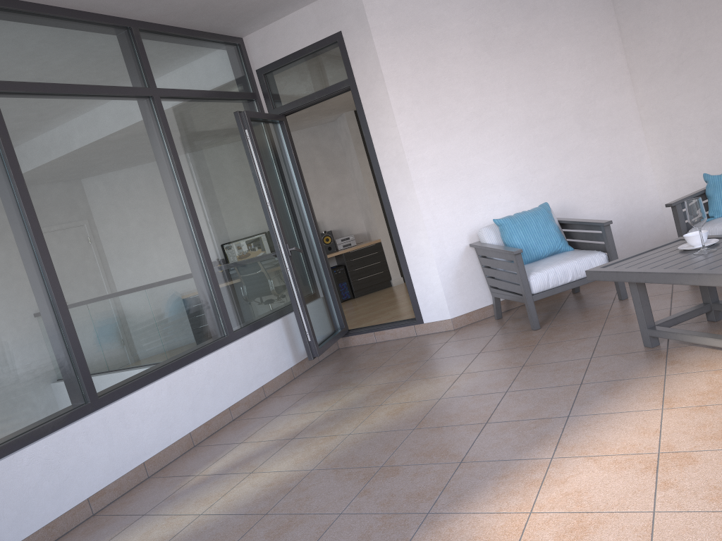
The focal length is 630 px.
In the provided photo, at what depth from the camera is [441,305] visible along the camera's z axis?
518cm

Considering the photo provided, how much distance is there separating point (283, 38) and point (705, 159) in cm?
365

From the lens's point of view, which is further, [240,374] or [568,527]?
[240,374]

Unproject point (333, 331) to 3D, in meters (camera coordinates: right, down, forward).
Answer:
(-0.24, 0.53, 5.46)

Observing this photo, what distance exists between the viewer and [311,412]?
13.3ft

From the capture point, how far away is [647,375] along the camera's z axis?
309 centimetres

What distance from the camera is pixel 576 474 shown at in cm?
236

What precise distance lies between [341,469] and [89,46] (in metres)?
3.11

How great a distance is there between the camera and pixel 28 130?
11.7ft

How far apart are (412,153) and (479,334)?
1549 millimetres

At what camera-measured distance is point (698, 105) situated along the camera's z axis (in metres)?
5.04

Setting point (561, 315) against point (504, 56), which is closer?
point (561, 315)

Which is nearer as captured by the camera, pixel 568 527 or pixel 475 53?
pixel 568 527

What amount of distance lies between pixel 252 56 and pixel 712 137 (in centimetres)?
389

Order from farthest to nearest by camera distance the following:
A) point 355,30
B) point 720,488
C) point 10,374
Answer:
point 355,30 > point 10,374 > point 720,488

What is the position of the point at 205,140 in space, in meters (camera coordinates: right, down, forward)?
(-1.20, -1.01, 4.84)

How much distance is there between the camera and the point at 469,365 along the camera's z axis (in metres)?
4.10

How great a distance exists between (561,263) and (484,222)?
0.89m

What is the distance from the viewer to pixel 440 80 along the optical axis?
16.8 ft

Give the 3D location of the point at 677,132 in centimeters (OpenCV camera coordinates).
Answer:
(269, -118, 532)

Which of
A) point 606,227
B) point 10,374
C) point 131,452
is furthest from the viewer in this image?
point 606,227

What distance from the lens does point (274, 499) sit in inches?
114

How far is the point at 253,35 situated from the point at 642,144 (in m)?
3.61
